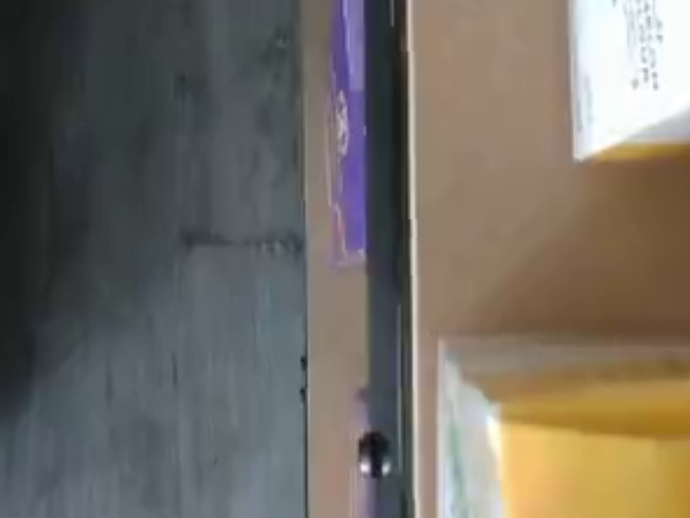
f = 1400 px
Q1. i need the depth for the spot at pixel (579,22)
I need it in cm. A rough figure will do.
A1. 24cm

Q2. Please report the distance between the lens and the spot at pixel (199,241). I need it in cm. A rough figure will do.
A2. 97cm

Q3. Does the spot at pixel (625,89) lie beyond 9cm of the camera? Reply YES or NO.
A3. YES

